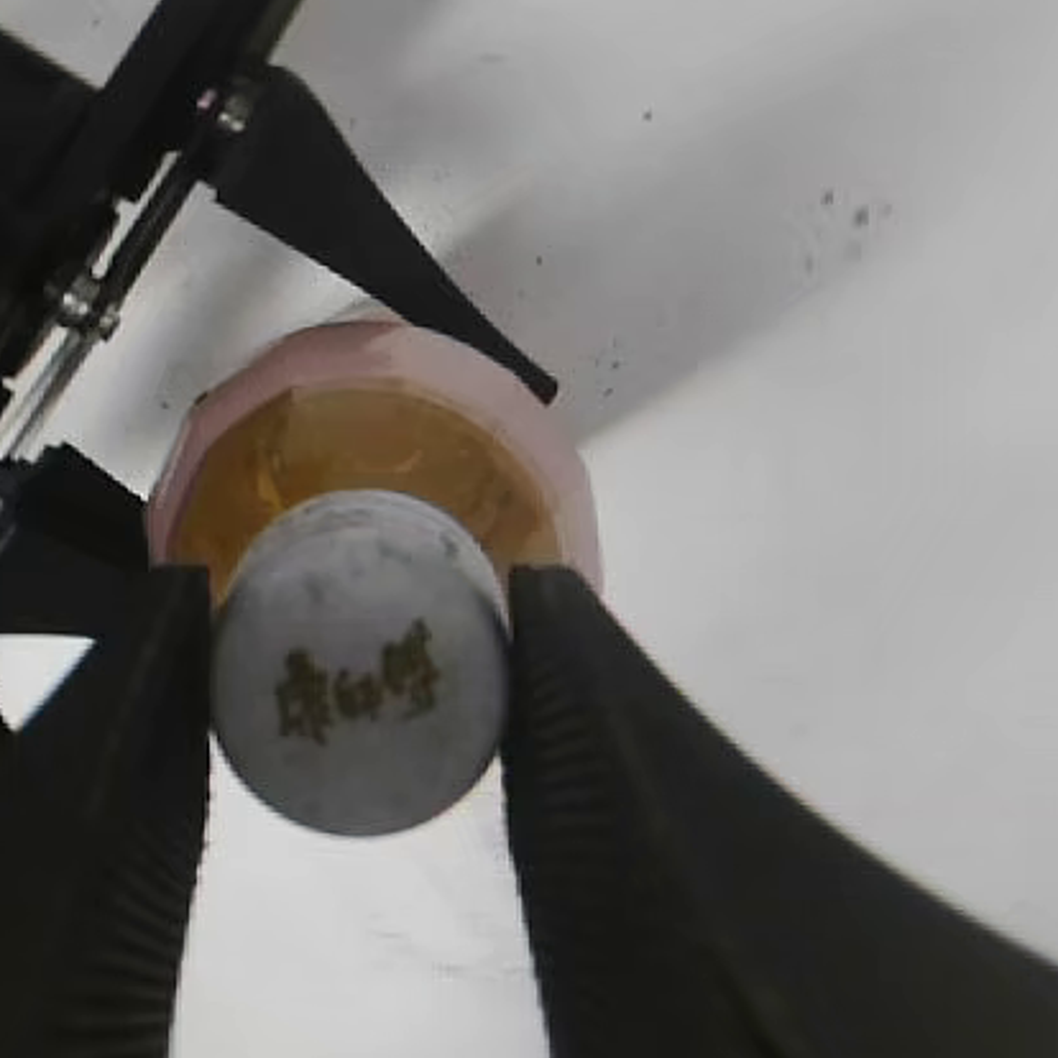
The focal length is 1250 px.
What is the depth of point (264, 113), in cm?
19.5
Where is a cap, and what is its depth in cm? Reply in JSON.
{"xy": [356, 686], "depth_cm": 10.9}
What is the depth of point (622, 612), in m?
0.332
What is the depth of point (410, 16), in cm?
31.9
